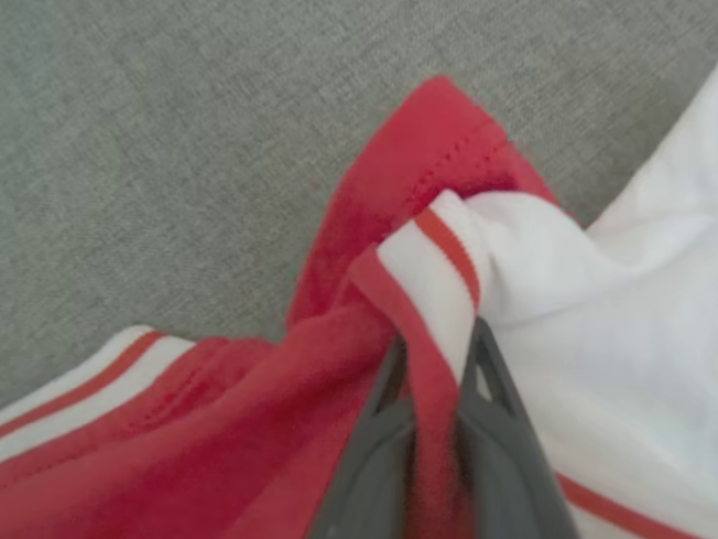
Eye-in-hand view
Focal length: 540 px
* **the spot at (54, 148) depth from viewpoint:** 5.4 in.
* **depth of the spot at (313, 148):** 5.0 in.
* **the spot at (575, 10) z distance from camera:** 4.9 in.
